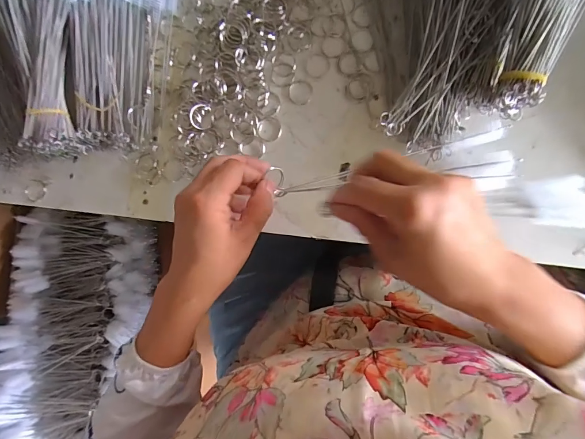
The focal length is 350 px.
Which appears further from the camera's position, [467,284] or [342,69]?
[342,69]

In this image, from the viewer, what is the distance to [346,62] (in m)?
0.338

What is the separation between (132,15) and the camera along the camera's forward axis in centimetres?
36.1

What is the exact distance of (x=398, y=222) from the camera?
208mm

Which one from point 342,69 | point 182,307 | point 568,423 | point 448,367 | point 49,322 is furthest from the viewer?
point 49,322

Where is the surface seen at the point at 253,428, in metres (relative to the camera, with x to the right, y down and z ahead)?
(-0.022, 0.118, 0.198)

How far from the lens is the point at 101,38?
0.355 m

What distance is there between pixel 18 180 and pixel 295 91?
0.327m

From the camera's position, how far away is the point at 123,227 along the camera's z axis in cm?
63.5

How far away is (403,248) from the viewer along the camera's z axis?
214mm

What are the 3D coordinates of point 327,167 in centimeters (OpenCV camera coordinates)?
(3.4, -5.0, 33.7)

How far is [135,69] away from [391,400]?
379 mm

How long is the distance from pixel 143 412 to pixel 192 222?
0.168 meters

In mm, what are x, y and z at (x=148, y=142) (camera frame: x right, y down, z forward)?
(-150, -80, 364)

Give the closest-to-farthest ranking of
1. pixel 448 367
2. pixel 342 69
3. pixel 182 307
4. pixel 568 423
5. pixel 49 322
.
1. pixel 568 423
2. pixel 448 367
3. pixel 182 307
4. pixel 342 69
5. pixel 49 322

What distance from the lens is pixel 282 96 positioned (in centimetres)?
34.9

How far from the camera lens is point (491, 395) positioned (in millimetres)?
180

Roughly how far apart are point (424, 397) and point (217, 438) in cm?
12.1

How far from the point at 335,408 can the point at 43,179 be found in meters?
0.387

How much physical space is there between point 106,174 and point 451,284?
0.346 metres

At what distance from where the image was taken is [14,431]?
0.635 meters

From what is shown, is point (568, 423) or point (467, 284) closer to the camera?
point (568, 423)
